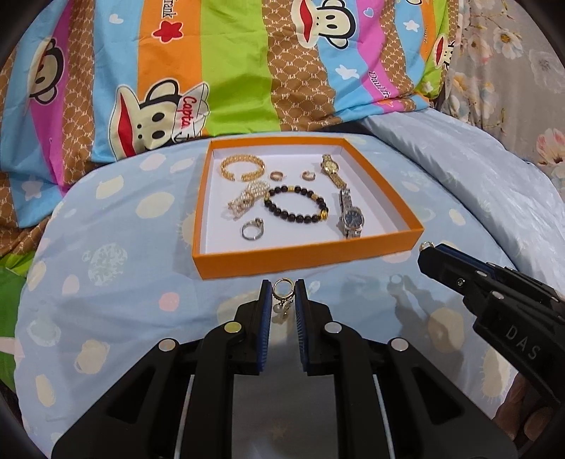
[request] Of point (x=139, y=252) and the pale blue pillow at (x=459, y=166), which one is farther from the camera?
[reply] pale blue pillow at (x=459, y=166)
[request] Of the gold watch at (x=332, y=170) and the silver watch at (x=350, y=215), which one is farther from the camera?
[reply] gold watch
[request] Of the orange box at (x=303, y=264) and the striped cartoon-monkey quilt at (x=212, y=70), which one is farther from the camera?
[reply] striped cartoon-monkey quilt
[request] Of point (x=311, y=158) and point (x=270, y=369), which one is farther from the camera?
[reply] point (x=311, y=158)
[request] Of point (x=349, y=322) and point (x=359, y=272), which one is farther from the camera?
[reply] point (x=359, y=272)
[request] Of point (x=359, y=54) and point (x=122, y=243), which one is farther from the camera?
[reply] point (x=359, y=54)
